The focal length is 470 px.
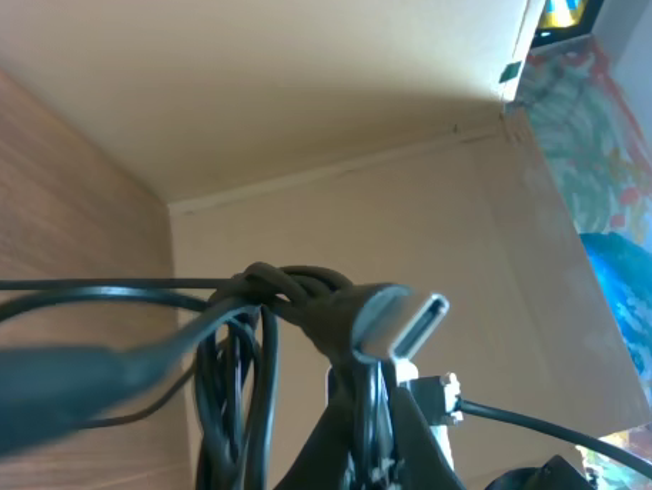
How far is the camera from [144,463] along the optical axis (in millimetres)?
716

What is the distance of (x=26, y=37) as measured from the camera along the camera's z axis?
1.992ft

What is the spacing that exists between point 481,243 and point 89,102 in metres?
0.692

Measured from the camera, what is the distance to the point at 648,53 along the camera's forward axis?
228.0 centimetres

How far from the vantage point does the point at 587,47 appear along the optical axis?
8.395ft

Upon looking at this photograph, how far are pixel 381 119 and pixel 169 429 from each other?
667 millimetres

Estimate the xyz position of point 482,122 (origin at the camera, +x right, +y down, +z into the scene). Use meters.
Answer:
(0.326, -0.254, 0.925)

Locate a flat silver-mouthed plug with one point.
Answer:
(404, 323)

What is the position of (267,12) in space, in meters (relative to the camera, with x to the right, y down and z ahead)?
(-0.076, -0.310, 0.624)

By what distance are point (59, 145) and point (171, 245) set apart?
324mm

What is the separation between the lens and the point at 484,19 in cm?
69.4

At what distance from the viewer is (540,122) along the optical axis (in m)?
2.474

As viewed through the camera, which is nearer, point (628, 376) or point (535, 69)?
point (628, 376)

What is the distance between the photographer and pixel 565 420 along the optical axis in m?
0.731

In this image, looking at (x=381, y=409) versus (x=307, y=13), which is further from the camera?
(x=307, y=13)

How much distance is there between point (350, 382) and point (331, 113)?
801mm

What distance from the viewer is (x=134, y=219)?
87.1 cm

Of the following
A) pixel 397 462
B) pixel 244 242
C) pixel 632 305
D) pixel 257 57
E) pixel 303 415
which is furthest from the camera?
pixel 632 305
